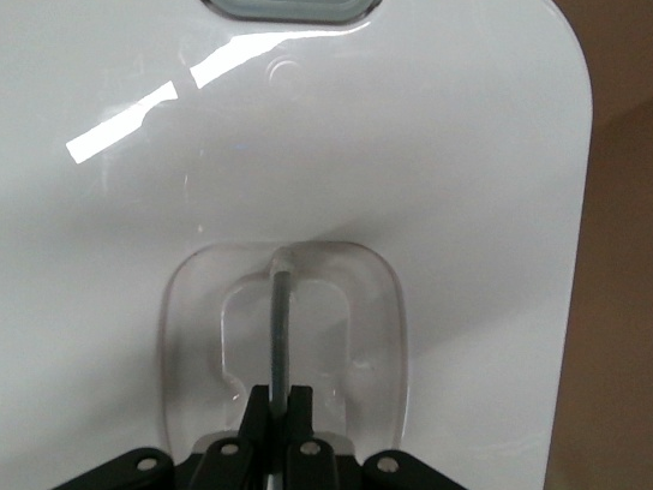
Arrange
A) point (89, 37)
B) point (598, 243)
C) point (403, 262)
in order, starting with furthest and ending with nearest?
1. point (598, 243)
2. point (403, 262)
3. point (89, 37)

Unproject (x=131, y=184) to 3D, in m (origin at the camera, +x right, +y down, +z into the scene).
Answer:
(-0.067, -0.021, 0.157)

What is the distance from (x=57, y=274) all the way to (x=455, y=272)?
0.481 ft

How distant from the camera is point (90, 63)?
0.145 m

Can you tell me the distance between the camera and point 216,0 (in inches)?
5.66

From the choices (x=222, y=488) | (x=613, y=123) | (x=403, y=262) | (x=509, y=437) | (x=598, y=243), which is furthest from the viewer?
(x=598, y=243)

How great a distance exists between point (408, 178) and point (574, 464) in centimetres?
61.8

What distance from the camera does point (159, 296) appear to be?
0.172 meters

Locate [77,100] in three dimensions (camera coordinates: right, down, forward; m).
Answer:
(-0.081, -0.047, 0.147)

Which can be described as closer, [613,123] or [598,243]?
[613,123]

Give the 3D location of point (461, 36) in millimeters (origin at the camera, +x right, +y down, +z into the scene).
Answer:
(46, -71, 157)

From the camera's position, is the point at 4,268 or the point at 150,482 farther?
the point at 4,268

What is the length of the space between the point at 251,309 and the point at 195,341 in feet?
0.085

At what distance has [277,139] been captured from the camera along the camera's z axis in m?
0.159

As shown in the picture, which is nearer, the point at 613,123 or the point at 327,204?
the point at 327,204

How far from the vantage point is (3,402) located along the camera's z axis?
167 mm

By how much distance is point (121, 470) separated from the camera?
106 millimetres

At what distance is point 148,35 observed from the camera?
0.145 m

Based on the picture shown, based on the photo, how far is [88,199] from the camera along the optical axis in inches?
6.12

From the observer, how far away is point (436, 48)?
15.7 cm

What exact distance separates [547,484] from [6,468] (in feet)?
2.149

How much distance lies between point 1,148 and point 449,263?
161mm

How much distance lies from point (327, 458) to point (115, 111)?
4.88 inches
